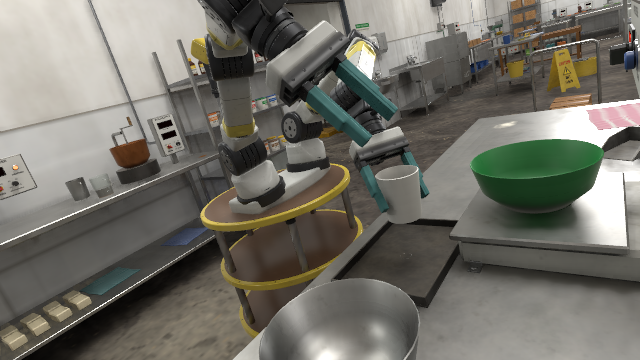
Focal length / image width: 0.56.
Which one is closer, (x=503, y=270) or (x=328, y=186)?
(x=503, y=270)

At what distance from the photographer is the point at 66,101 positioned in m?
2.75

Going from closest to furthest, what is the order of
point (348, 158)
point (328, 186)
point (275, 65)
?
point (275, 65) → point (328, 186) → point (348, 158)

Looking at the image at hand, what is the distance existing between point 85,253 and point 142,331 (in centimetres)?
91.7

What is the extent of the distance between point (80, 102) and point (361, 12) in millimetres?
4644

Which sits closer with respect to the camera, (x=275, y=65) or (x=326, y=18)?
(x=275, y=65)

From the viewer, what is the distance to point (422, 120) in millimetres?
6353

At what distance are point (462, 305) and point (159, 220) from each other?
10.426ft

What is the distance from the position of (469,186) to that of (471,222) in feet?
1.21

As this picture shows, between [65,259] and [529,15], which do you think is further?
[529,15]

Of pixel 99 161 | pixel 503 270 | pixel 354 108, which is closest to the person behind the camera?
pixel 503 270

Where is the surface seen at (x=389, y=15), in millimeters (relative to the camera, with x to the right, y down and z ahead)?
(1301, -3079, 6791)

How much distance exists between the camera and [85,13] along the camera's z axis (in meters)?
2.87

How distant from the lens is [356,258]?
0.80 meters

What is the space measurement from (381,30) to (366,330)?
6732 mm

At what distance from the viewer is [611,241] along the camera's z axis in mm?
541

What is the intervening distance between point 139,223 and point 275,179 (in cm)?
245.0

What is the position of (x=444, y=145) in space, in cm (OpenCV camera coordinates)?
(156.4, -43.3, 455.8)

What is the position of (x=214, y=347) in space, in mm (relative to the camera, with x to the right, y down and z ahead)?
(-586, 930, 2015)

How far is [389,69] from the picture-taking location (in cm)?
669.5

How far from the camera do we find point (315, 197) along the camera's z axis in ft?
3.88

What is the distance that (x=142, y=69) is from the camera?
3202 millimetres

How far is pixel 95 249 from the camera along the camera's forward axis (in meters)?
2.88
